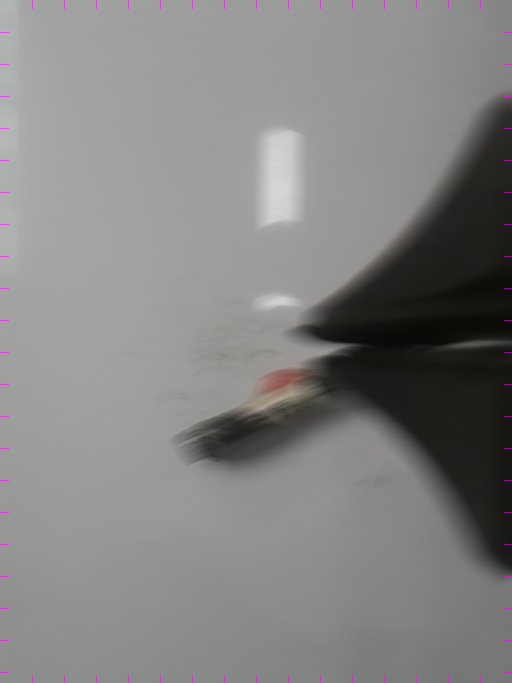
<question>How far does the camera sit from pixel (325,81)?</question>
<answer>0.33 meters</answer>
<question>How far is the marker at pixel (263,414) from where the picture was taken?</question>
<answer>0.31 meters</answer>
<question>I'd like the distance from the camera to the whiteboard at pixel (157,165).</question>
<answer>0.35 meters</answer>
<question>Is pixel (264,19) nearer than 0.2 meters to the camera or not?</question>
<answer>no</answer>
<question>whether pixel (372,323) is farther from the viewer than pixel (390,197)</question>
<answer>no</answer>
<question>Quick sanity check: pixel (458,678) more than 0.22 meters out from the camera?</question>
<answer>yes</answer>
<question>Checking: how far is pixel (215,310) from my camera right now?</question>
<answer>0.34 meters</answer>
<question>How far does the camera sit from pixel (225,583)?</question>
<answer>0.34 meters</answer>
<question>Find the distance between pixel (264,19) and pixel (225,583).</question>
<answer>0.36 meters</answer>
